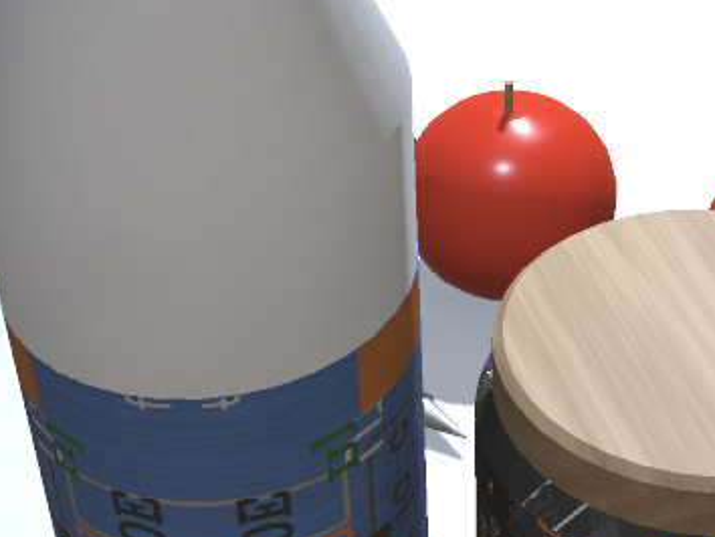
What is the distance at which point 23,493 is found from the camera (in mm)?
486

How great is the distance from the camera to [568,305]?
34.6cm

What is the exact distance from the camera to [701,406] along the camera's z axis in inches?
12.66

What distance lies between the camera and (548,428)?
32.1cm

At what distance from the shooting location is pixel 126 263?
0.274 m

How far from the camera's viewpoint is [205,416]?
0.961 feet

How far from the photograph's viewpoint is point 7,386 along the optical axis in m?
0.522

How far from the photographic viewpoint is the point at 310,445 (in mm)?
303
